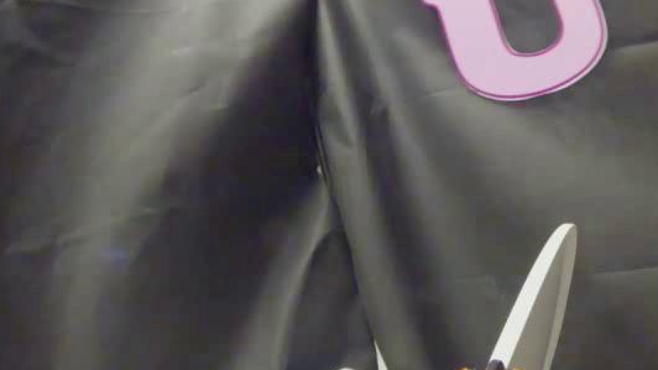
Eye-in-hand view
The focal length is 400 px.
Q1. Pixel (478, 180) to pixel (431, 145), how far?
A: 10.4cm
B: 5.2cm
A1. A

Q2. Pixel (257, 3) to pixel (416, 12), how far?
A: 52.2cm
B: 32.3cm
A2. B

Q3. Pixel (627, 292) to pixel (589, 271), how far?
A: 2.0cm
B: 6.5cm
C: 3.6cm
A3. B

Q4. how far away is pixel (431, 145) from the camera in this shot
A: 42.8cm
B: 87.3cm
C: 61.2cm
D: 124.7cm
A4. C

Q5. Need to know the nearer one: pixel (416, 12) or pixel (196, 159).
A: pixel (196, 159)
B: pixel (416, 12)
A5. A

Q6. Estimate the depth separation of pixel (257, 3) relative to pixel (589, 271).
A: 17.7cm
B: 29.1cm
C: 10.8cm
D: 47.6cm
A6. B

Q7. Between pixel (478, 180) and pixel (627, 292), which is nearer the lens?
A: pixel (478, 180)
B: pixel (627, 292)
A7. B

